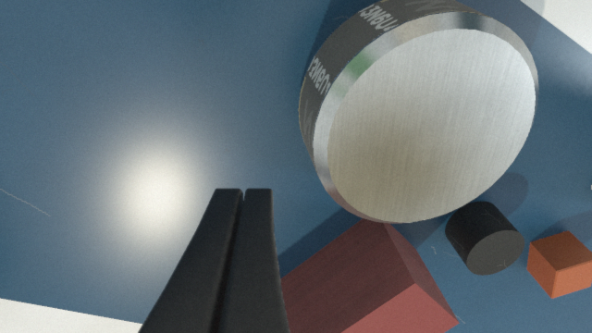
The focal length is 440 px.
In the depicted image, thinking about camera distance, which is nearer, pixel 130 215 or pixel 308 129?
pixel 308 129

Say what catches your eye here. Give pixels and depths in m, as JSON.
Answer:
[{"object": "cube", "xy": [561, 264], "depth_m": 0.236}, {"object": "can", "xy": [416, 108], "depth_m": 0.147}, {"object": "cap", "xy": [484, 238], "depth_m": 0.207}, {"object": "block", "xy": [365, 287], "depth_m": 0.191}]

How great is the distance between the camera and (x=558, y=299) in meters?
0.29

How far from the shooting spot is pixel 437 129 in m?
0.15

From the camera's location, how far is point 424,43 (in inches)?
5.29

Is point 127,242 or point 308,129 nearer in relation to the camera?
point 308,129

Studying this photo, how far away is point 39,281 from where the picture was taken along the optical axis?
0.20 metres

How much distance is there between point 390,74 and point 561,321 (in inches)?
10.62

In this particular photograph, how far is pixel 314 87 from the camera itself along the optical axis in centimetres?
15.4

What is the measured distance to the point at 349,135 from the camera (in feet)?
0.48

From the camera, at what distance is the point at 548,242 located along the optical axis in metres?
0.25

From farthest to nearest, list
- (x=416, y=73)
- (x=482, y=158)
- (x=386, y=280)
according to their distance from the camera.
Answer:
1. (x=386, y=280)
2. (x=482, y=158)
3. (x=416, y=73)

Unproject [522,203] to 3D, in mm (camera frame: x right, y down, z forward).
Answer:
(121, 20, 234)

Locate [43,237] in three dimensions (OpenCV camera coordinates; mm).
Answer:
(-109, 31, 188)

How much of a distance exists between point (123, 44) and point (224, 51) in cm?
3.5

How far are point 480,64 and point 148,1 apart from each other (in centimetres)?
11.1

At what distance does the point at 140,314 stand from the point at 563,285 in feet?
0.75

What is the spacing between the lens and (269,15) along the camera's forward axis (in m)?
0.15
